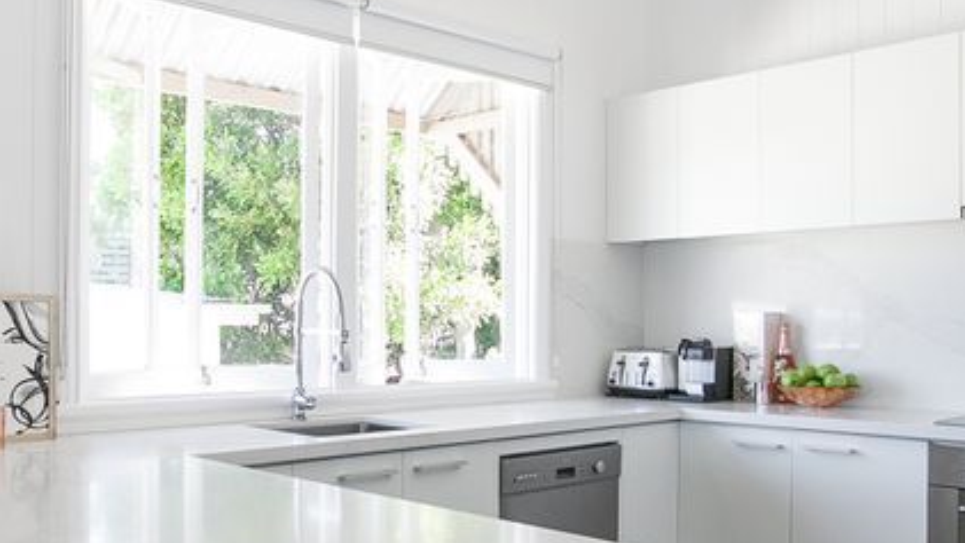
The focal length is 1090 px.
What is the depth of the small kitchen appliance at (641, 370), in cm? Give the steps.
Opposite edges: (606, 374), (677, 374)
Actual span ≈ 27.5 cm
Span in the image = 677 − 606 = 71 px
Distance from the camera = focal length × actual span ÷ span in the image = 1090 × 27.5 ÷ 71 = 422.2 cm
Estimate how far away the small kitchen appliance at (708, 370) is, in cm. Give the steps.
Opposite edges: (705, 338), (705, 403)
Actual span ≈ 24.4 cm
Span in the image = 403 − 338 = 65 px
Distance from the camera = focal length × actual span ÷ span in the image = 1090 × 24.4 ÷ 65 = 409.2 cm
